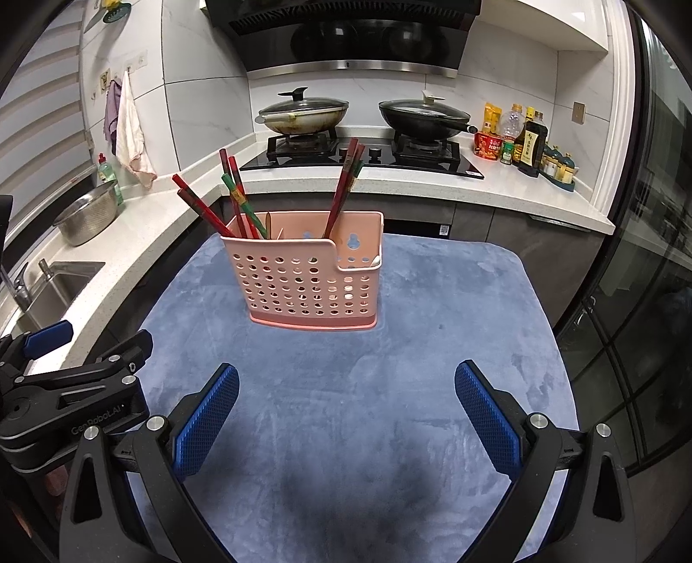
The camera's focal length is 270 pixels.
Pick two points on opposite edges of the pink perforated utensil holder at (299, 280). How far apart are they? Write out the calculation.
Actual size ≈ 15.9 cm
Edge pixels: (302, 211), (302, 329)
Apparent size = 329 − 211 = 118 px
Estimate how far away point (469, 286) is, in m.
0.425
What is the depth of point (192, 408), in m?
0.070
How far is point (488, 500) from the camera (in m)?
0.190
